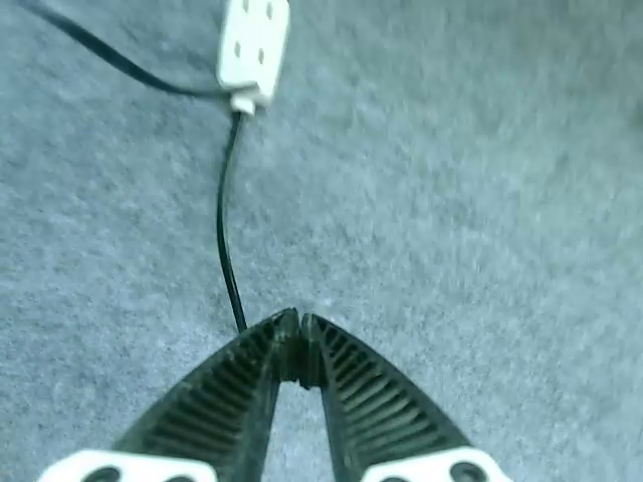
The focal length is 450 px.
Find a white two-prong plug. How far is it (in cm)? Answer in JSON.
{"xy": [255, 25], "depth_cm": 22.7}
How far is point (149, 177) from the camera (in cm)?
24.2
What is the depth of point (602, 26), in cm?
28.0
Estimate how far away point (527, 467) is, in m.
0.29
